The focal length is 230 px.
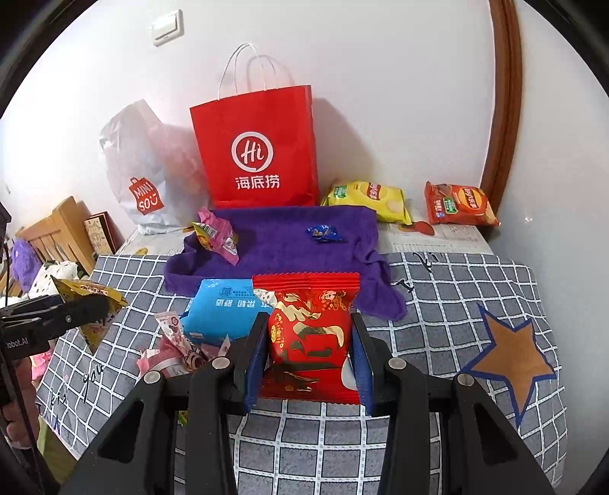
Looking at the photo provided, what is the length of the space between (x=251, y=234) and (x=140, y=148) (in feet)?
0.997

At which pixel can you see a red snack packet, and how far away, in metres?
[310, 343], 0.094 metres

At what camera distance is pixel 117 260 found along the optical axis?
0.403 meters

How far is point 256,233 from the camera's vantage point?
457mm

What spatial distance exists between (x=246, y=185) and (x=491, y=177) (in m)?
0.606

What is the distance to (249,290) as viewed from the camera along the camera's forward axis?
0.273m

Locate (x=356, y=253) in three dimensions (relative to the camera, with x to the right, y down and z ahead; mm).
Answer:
(77, -9, 374)

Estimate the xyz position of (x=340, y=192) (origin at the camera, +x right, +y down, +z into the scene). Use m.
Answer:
(0.066, -0.138, 0.472)

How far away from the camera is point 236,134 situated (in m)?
0.380

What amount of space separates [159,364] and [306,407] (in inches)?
6.51

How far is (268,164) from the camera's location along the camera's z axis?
417 millimetres

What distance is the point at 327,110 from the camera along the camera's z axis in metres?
0.436

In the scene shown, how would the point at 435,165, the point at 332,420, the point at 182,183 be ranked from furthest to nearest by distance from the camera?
1. the point at 435,165
2. the point at 182,183
3. the point at 332,420

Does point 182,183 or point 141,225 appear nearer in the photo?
point 182,183

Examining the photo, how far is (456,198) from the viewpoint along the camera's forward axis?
0.458 meters

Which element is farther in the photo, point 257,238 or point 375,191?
point 375,191

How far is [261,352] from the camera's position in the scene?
0.090m

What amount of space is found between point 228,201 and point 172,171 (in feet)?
0.477
